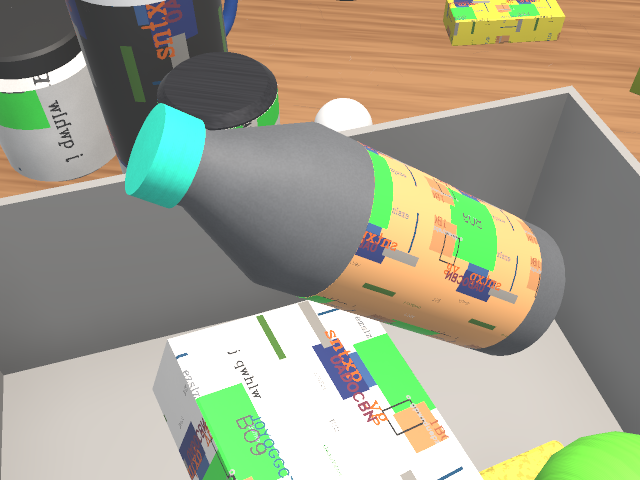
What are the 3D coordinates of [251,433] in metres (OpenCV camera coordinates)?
(-0.022, 0.063, 0.214)

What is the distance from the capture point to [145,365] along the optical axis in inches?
13.57

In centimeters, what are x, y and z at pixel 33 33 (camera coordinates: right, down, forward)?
(-16.5, -11.9, 37.7)

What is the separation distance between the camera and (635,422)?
0.307 m

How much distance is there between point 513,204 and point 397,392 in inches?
6.07

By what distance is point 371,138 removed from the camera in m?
0.288

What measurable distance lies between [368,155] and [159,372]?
0.361 feet

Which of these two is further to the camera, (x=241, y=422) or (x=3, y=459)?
(x=3, y=459)

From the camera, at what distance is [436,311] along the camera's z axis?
0.238 m

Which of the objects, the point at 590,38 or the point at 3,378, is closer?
the point at 3,378

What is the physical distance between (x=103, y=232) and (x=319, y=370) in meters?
0.116

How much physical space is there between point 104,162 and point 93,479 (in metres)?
0.213

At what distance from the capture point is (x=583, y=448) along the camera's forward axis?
0.204 meters

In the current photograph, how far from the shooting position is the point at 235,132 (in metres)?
0.209

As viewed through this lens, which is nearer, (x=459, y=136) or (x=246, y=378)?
(x=246, y=378)

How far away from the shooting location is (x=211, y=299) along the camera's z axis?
0.343 metres

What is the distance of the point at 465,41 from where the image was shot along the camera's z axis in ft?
1.740

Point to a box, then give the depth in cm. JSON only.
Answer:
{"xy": [502, 21], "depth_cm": 51.9}
